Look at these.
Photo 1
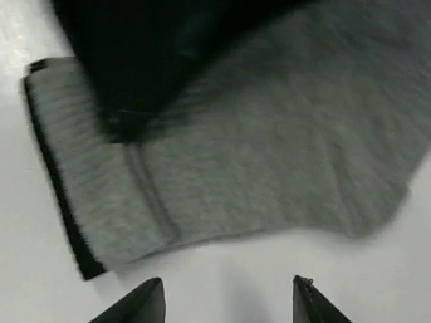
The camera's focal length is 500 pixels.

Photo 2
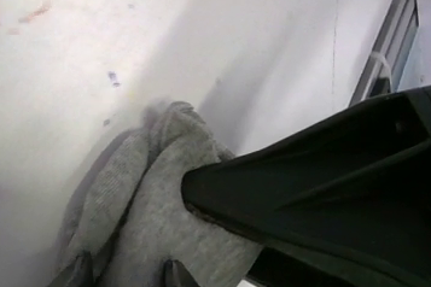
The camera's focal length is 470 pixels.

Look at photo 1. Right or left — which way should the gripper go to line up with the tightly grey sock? Right
